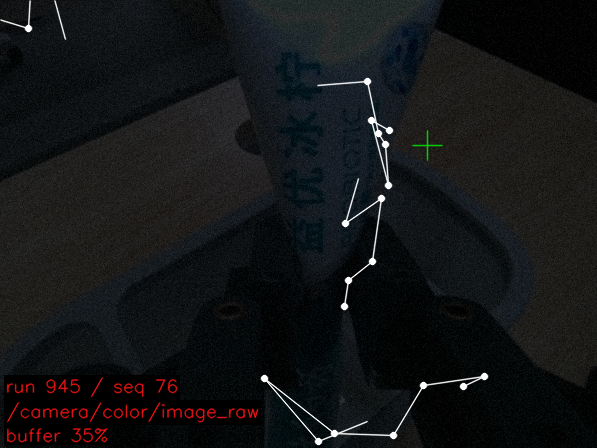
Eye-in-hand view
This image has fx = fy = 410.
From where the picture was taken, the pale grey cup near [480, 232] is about 13.5 cm away.
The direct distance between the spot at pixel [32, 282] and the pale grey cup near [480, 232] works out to 24.7 cm.
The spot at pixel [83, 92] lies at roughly 133.9 cm from the camera.
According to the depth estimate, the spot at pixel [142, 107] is 129.3 cm from the camera.
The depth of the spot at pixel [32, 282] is 23.8 cm.
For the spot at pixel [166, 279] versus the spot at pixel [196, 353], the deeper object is the spot at pixel [166, 279].
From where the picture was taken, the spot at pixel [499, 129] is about 33.7 cm away.
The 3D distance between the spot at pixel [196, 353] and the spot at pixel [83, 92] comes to 154.1 cm.
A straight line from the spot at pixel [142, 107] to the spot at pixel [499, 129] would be 120.7 cm long.
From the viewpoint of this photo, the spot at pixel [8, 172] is 109.9 cm away.
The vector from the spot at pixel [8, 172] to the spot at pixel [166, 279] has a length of 126.2 cm.
